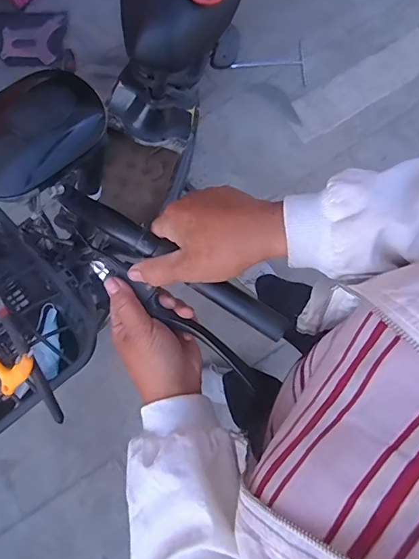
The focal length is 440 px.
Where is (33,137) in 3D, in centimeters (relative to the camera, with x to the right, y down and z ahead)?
(-16.3, -13.2, 38.1)

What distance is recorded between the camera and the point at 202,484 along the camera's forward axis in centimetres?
34.1

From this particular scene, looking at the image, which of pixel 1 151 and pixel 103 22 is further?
pixel 103 22

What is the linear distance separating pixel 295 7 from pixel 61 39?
873mm

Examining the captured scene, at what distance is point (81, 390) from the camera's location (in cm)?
138.7

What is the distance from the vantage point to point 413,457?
224mm

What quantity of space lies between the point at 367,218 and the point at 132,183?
1.06 metres

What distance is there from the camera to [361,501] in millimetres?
228

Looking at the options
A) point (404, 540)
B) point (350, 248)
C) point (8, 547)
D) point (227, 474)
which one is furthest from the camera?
point (8, 547)

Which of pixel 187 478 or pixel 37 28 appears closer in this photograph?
pixel 187 478

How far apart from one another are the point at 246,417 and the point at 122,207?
2.263 ft

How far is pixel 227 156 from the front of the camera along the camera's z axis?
1.53m

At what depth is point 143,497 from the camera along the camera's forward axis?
1.181ft

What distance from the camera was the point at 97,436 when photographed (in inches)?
54.14

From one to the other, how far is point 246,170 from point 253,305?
49.99 inches

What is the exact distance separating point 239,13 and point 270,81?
270 mm

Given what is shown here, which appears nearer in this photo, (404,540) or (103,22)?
(404,540)

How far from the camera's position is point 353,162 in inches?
65.86

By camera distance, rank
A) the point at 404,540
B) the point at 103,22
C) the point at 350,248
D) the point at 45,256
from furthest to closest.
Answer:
1. the point at 103,22
2. the point at 45,256
3. the point at 350,248
4. the point at 404,540

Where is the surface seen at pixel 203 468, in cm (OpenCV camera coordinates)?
(-0.6, 14.0, 35.1)

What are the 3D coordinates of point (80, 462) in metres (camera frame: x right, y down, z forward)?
(-0.381, 0.529, 1.327)

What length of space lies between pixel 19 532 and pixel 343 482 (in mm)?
1254

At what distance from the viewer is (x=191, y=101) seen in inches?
44.07
